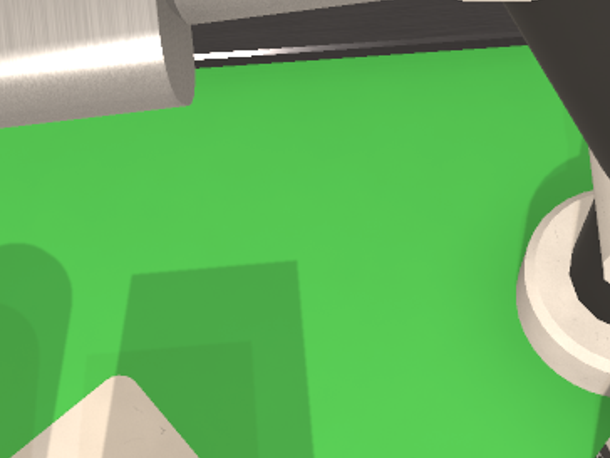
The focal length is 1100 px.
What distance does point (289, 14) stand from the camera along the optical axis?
0.575 metres

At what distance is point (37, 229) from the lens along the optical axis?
0.537 m

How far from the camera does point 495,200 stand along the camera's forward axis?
0.536m

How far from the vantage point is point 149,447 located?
1.598 feet

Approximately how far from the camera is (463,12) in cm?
57.2

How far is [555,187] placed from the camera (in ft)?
1.767

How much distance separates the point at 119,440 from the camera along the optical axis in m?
0.489

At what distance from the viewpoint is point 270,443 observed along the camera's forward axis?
48.7cm
